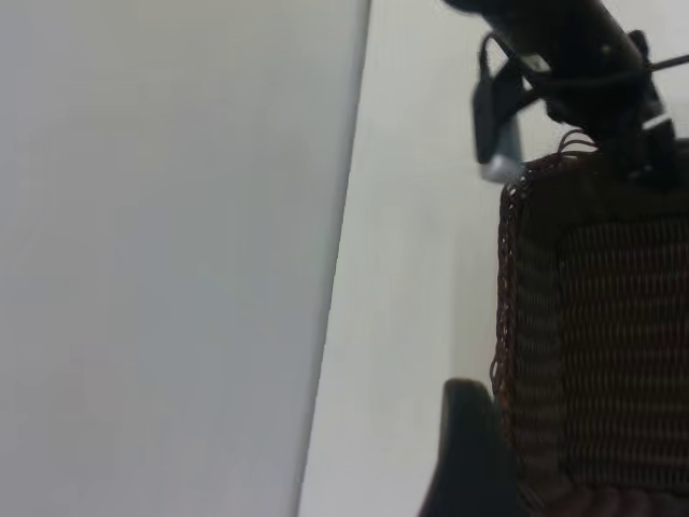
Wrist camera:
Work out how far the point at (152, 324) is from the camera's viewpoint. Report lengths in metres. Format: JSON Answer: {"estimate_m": 0.60}
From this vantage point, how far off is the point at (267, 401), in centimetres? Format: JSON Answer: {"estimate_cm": 72}
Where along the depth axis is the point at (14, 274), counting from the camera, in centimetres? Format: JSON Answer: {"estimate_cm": 50}
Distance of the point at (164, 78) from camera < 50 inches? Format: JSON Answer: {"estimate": true}
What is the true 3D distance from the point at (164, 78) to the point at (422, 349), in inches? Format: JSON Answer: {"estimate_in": 15}
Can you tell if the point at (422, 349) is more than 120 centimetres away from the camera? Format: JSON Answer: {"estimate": false}
